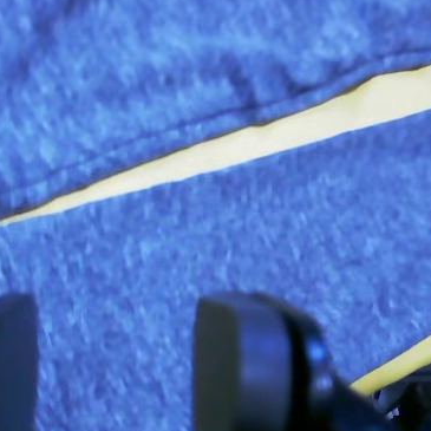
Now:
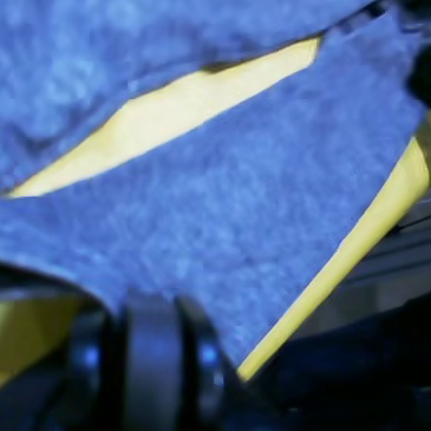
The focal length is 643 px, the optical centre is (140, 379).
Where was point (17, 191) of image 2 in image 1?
[269, 126]
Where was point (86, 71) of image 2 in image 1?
[353, 35]
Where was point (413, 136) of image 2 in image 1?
out of view
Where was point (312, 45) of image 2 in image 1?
out of view
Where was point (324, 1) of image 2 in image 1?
out of view
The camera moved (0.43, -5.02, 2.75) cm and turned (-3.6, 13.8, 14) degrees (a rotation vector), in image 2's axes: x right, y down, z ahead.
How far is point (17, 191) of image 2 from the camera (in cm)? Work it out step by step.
In image 1: (269, 126)
Lens distortion: small
Without the rotation = (269, 126) rotated by (3.6, -13.8, -14) degrees = (44, 75)
Parallax in y = 75 − 191 = -116 px
Pixels from centre = 75 − 379 = -304 px
Depth = (focal length × move down − pixels from centre × move ahead) / parallax = (643 × (-5.02) − (-304) × 2.75) / (-116) = (-3227.86 − (-836)) / (-116) = -2391.86 / (-116) = 20.6 cm
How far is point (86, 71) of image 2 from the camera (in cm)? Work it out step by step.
In image 1: (353, 35)
Lens distortion: small
Without the rotation = (353, 35) rotated by (3.6, -13.8, -14) degrees = (104, -29)
Parallax in y = -29 − 71 = -100 px
Pixels from centre = -29 − 379 = -408 px
Depth = (focal length × move down − pixels from centre × move ahead) / parallax = (643 × (-5.02) − (-408) × 2.75) / (-100) = (-3227.86 − (-1122)) / (-100) = -2105.86 / (-100) = 21.1 cm
